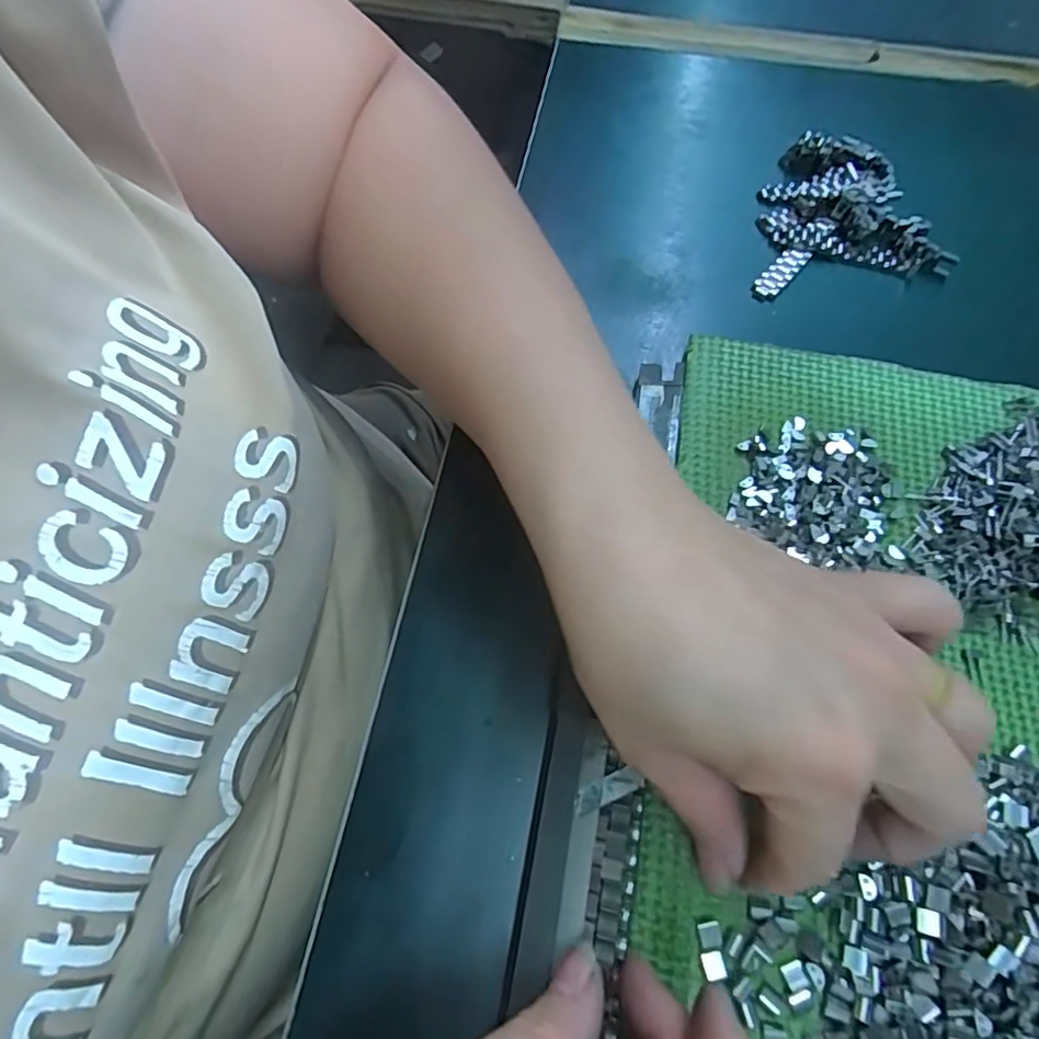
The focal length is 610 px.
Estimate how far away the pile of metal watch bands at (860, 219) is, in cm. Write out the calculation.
Endpoints: (769, 263), (958, 263)
Actual span ~ 9.8 cm
Span in the image = 958 - 769 = 189 px
Depth = focal length * actual span / span in the image = 610 * 9.8 / 189 = 31.6 cm
